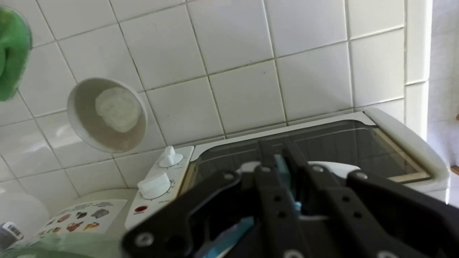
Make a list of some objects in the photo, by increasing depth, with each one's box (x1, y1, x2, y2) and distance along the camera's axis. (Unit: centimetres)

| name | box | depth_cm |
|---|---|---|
| green cloth | [0, 8, 32, 101] | 41.5 |
| white bowl | [67, 78, 148, 153] | 42.7 |

